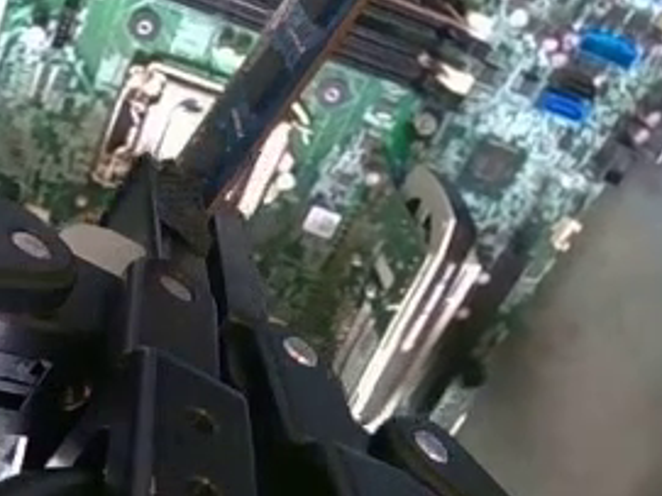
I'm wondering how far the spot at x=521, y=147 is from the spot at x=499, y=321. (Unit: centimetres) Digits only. 8.1
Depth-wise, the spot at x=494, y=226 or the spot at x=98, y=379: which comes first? spot at x=98, y=379
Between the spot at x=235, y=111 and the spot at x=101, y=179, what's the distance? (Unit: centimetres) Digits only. 22.1
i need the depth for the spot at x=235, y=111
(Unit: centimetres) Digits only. 16.0
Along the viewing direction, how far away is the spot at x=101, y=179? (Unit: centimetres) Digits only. 36.9
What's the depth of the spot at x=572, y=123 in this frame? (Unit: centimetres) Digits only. 39.5
